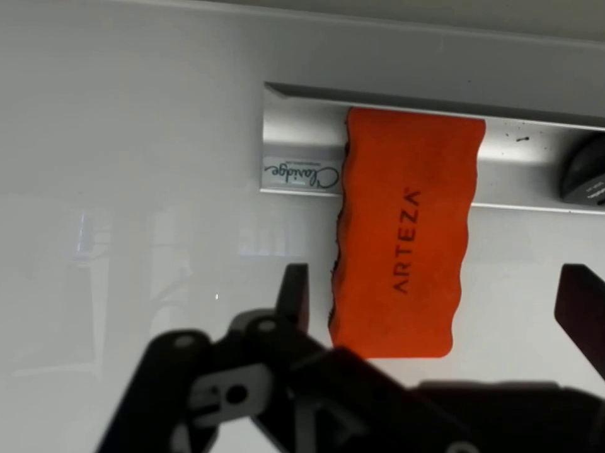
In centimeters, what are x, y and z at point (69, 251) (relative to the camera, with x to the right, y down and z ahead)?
(-11.2, 1.2, 23.5)

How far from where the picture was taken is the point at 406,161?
0.595 ft

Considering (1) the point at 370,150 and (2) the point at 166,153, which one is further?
(2) the point at 166,153

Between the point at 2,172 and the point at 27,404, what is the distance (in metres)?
0.114

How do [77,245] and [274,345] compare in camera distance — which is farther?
[77,245]

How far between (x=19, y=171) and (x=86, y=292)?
6.4cm

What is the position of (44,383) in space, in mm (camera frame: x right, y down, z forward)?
(-127, 78, 241)

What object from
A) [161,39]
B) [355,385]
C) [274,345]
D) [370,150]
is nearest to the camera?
[355,385]

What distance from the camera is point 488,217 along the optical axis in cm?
24.2

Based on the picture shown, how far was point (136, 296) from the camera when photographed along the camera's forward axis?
239 mm

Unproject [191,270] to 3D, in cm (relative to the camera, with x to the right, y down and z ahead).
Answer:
(-5.5, 2.2, 23.9)

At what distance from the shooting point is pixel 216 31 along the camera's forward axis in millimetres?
233

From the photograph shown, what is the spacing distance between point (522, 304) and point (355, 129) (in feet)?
0.485

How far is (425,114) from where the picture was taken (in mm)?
178

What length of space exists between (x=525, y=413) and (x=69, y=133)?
22.5 centimetres

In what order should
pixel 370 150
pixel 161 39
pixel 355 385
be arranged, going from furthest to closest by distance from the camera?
pixel 161 39 → pixel 370 150 → pixel 355 385

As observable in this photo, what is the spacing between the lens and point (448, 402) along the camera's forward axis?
8.6 cm

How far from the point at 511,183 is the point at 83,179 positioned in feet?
0.692

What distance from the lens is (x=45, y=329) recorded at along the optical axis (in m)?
0.238

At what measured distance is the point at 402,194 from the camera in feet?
0.604

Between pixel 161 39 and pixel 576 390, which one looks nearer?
pixel 576 390

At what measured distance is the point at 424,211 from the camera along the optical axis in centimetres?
18.6
